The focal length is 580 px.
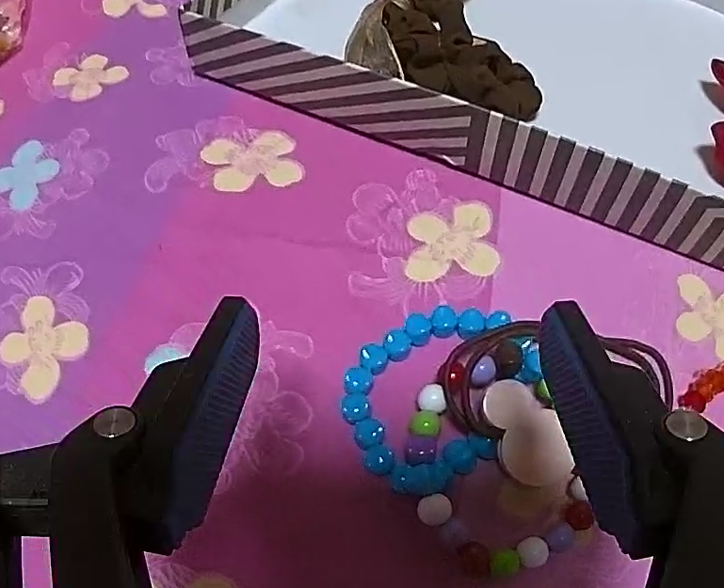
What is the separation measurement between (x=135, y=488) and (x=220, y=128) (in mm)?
204

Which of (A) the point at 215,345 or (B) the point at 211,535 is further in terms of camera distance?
(B) the point at 211,535

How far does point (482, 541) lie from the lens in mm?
162

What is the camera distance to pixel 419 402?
176mm

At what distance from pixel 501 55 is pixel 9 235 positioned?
230mm

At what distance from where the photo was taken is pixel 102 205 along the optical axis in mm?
226

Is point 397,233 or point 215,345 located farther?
point 397,233

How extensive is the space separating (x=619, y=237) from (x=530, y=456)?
10.5 centimetres

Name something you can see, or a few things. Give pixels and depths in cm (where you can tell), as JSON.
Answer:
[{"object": "bracelets", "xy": [461, 433]}, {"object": "striped box", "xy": [497, 143], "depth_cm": 21.0}]

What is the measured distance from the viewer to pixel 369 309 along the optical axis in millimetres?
203

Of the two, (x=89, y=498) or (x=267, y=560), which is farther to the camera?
(x=267, y=560)

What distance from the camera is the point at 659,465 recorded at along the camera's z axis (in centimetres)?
7.4

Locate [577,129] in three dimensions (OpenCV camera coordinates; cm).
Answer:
(10.0, -7.4, 24.7)

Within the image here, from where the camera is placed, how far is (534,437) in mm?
163

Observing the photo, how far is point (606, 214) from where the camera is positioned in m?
0.213

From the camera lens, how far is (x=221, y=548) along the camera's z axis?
0.526ft

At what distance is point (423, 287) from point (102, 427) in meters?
0.142

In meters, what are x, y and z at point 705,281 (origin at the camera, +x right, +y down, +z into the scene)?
(0.137, 0.001, 0.206)
